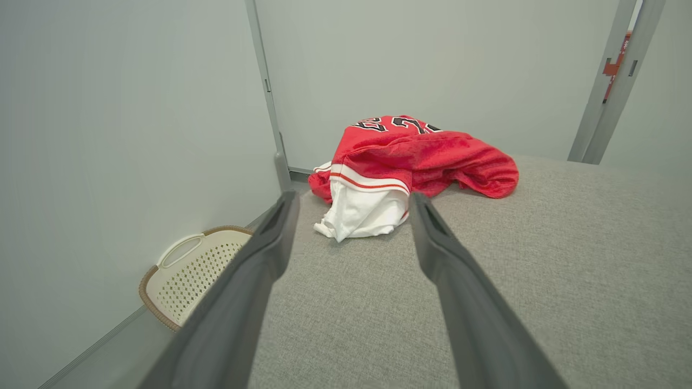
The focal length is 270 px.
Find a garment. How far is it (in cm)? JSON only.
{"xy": [411, 161], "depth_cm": 31.0}
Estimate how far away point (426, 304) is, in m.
0.23
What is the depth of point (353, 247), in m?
0.29
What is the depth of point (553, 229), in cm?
28.0
